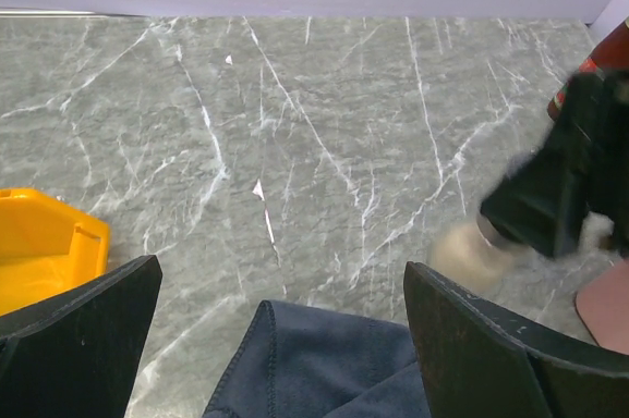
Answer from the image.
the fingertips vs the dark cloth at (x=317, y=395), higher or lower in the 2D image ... higher
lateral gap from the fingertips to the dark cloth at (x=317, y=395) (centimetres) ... right 2
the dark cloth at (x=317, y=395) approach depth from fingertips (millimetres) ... 17
